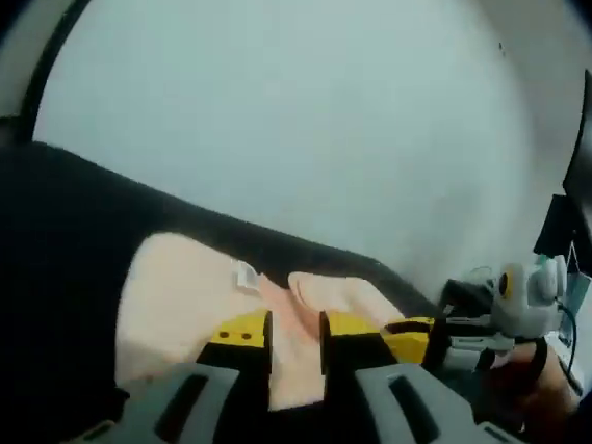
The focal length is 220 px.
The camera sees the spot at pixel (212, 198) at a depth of 0.493 m.
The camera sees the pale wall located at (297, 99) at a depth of 0.456 m.
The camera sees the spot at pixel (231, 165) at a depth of 0.478 m.
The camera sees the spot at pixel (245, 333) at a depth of 0.086 m.
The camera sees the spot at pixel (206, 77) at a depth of 0.378 m.
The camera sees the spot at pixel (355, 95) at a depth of 0.483 m.
